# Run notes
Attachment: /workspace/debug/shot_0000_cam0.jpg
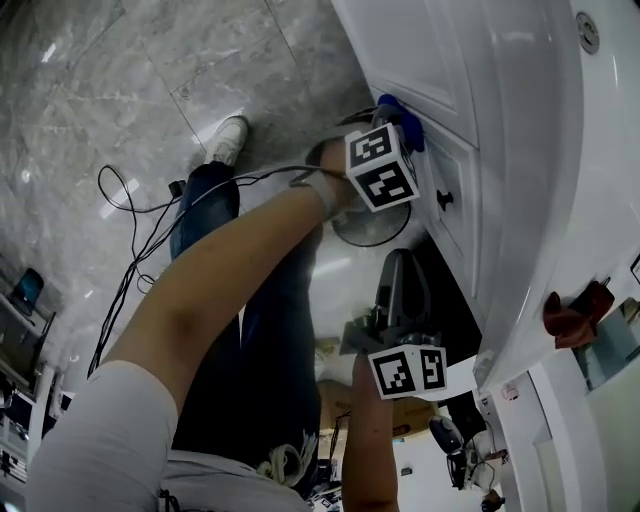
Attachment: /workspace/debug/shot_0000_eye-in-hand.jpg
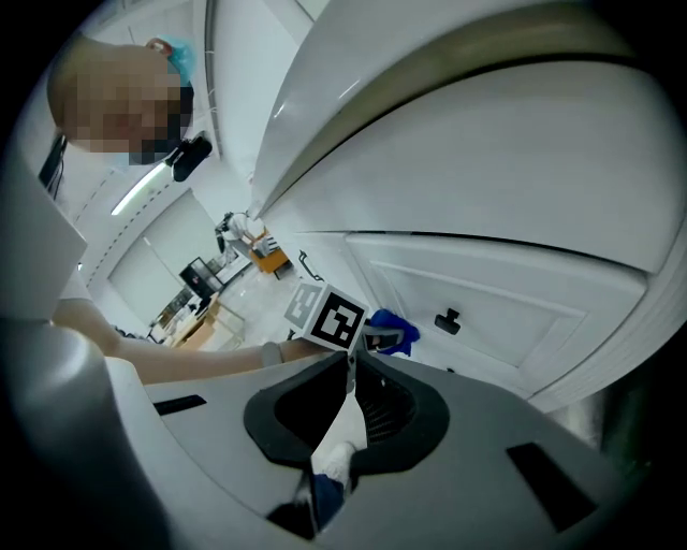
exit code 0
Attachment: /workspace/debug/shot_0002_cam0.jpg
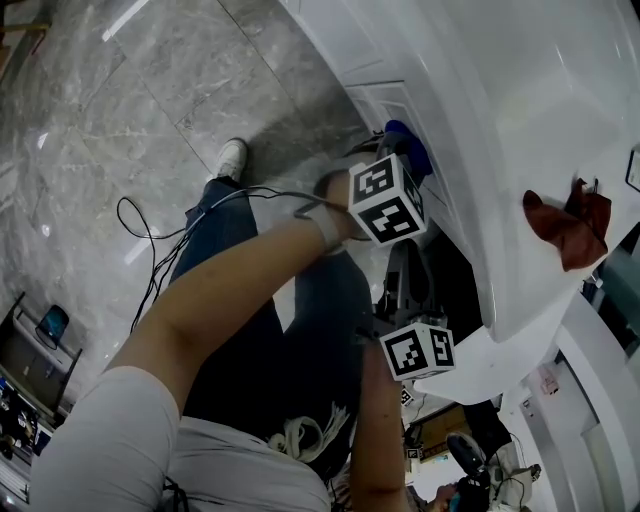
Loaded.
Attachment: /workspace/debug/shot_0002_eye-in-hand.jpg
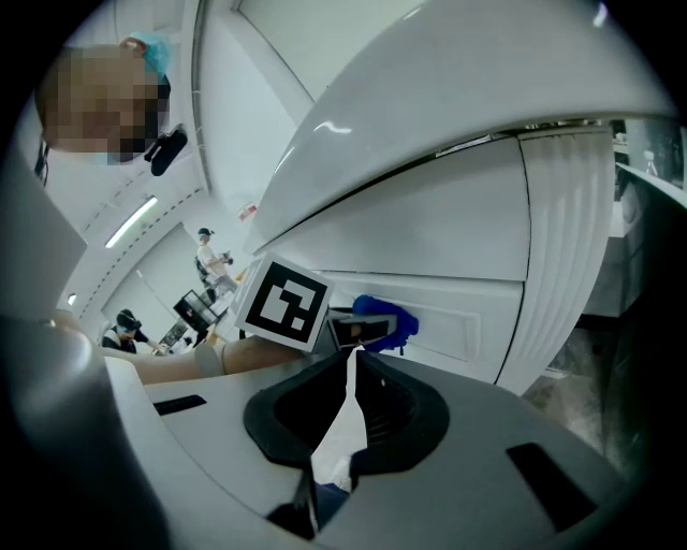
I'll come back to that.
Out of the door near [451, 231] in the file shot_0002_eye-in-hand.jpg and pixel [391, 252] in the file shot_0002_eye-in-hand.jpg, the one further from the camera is pixel [391, 252] in the file shot_0002_eye-in-hand.jpg.
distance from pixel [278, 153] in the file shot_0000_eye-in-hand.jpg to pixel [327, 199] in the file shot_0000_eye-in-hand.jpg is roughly 3.3 inches
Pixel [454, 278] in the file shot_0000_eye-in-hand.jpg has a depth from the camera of 5.0 inches.
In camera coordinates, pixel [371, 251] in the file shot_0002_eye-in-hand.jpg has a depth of 6.7 inches.
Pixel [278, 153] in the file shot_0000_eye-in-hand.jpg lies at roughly 4.9 inches from the camera.
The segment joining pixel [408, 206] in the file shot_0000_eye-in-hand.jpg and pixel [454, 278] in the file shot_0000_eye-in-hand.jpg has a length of 2.9 inches.
